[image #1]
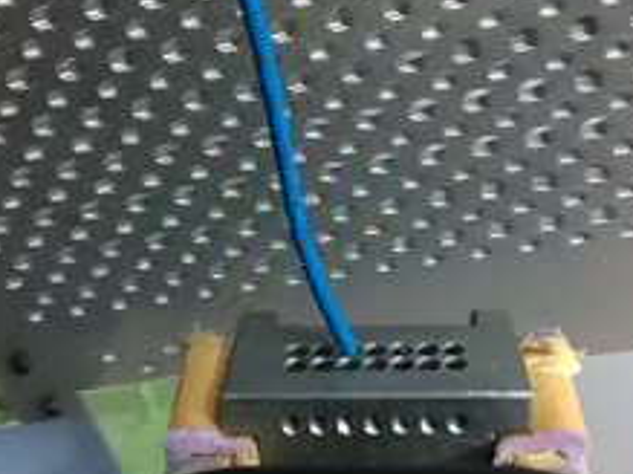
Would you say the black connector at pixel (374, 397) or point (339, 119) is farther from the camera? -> Point (339, 119) sits farther back.
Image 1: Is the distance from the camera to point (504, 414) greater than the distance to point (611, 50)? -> No
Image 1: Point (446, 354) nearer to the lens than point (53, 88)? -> Yes
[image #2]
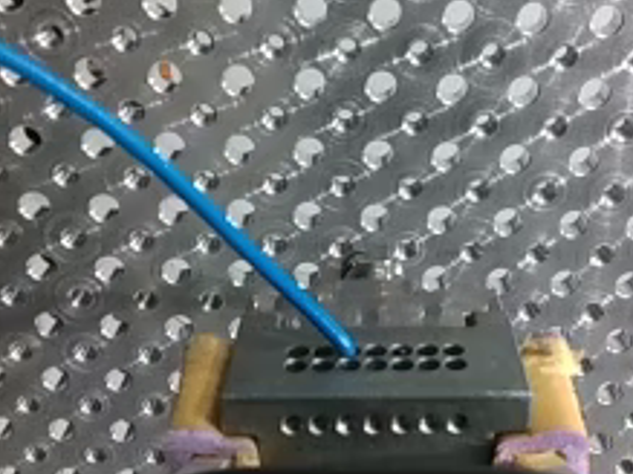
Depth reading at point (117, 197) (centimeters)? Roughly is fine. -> It's 30 cm away.
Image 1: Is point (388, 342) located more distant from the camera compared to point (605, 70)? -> No
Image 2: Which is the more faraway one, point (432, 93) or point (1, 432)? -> Point (1, 432) is farther.
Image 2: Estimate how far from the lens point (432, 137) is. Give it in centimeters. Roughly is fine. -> 29 cm, roughly.
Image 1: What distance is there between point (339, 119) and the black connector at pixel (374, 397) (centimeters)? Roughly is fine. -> Straight line: 23 cm.
